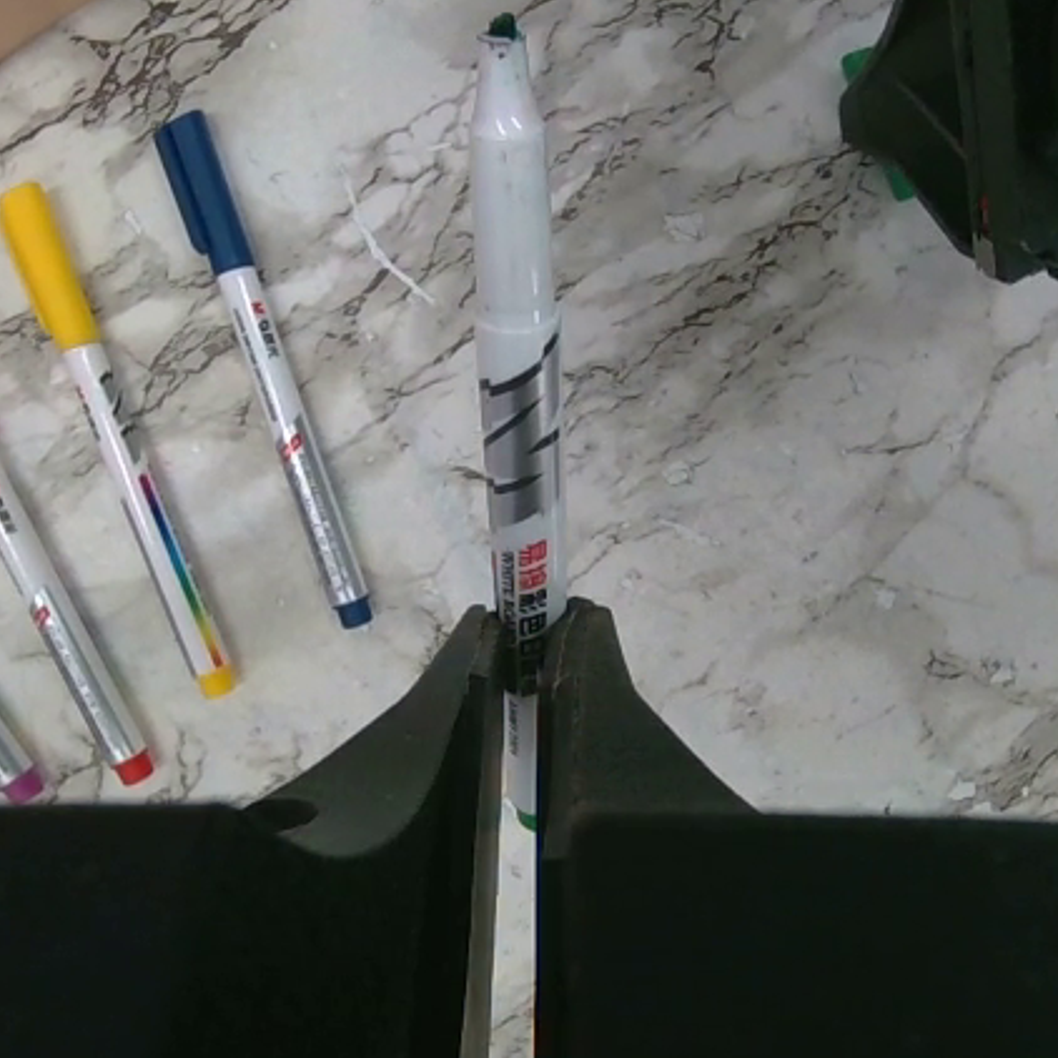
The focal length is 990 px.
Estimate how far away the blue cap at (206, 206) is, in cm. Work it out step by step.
True span ≈ 3.9 cm
Edge pixels: (176, 119), (228, 268)
Span in the image = √((228 - 176)² + (268 - 119)²) = 158 px
Distance = focal length × true span / span in the image = 990 × 3.9 / 158 = 24.4 cm
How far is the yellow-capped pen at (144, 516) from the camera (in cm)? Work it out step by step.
True span ≈ 14.0 cm
Edge pixels: (13, 188), (216, 696)
Span in the image = √((216 - 13)² + (696 - 188)²) = 547 px
Distance = focal length × true span / span in the image = 990 × 14.0 / 547 = 25.3 cm
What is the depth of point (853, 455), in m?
0.285
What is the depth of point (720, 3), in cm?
26.5
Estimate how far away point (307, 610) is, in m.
0.275
